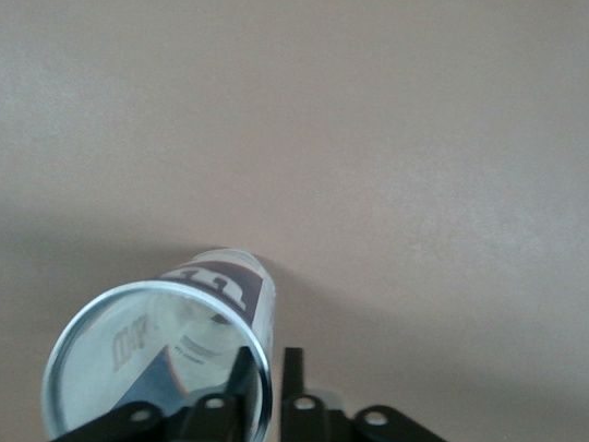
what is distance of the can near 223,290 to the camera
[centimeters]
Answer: The range from the camera to the can near 223,290 is 17.6 centimeters.
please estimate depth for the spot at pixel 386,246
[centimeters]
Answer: Relative to the camera, the spot at pixel 386,246 sits at a depth of 35.3 centimeters.
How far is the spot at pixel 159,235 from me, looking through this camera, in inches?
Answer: The spot at pixel 159,235 lies at roughly 13.4 inches from the camera.
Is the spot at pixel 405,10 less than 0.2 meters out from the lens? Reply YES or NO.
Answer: NO.
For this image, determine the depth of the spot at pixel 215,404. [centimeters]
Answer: In camera coordinates, the spot at pixel 215,404 has a depth of 11.7 centimeters.
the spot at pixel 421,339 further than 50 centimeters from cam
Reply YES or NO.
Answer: NO.
